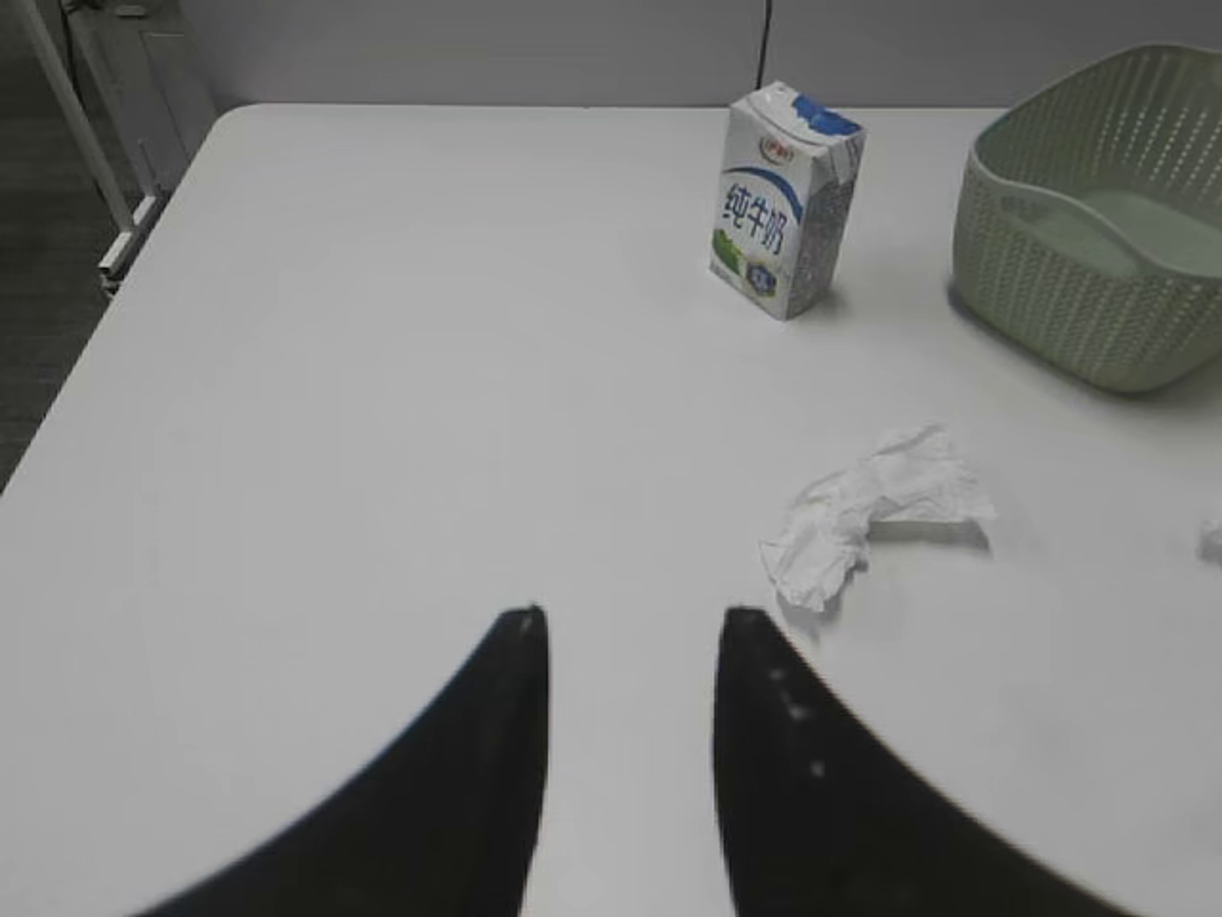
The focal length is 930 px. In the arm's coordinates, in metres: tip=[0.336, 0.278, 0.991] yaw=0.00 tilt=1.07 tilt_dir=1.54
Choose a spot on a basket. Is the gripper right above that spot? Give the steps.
Basket: at (1089, 287)
Going straight down, the gripper lands: below the image
Offset right in the image: about 0.231 m
Offset up in the image: about 0.296 m
Image right, in the arm's axes = (cos(yaw), sin(yaw)) = (cos(0.00), sin(0.00)) = (1.000, 0.000)
Image up, in the arm's axes = (-sin(yaw), cos(yaw)) = (0.000, 1.000)
Move = offset right * image right + offset up * image up = 0.231 * (1.000, 0.000) + 0.296 * (0.000, 1.000) = (0.231, 0.296) m
Goal = tip + move = (0.336, 0.278) + (0.231, 0.296) = (0.567, 0.574) m
Distance to move = sqrt(0.231^2 + 0.296^2) = 0.375 m
Lined up (within 0.02 m)? 0.375 >= 0.02, so no
